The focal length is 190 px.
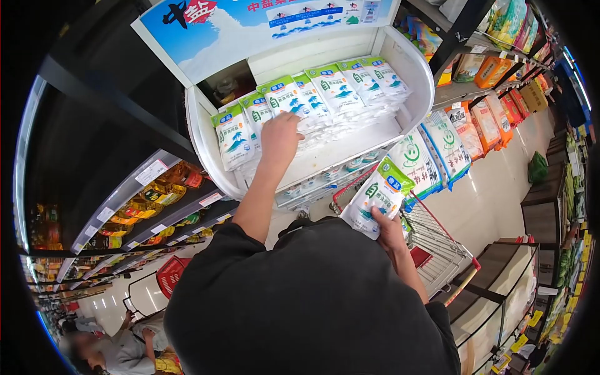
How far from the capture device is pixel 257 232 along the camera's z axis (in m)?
0.41

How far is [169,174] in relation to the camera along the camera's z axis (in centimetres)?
55.0

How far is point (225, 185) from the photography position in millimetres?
402

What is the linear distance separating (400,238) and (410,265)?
0.275 ft

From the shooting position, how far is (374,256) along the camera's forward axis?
36.6 cm

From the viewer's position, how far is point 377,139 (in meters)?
0.64

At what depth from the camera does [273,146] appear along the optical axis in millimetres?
402

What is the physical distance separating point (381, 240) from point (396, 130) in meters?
0.43

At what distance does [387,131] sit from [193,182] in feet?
2.42

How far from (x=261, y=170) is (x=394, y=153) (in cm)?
90.1

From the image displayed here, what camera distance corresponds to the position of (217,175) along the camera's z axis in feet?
1.25

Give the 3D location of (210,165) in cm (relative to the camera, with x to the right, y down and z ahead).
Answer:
(-20.1, -5.3, 36.1)

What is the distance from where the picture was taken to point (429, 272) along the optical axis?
801 millimetres

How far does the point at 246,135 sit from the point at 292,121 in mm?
150

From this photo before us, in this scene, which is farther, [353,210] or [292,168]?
[292,168]

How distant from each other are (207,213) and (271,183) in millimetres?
886

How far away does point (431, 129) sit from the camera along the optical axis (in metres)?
1.05

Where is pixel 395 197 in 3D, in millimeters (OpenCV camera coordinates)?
(204, 16, 409)

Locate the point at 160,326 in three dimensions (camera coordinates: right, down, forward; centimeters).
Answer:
(-84.7, 78.6, 64.2)
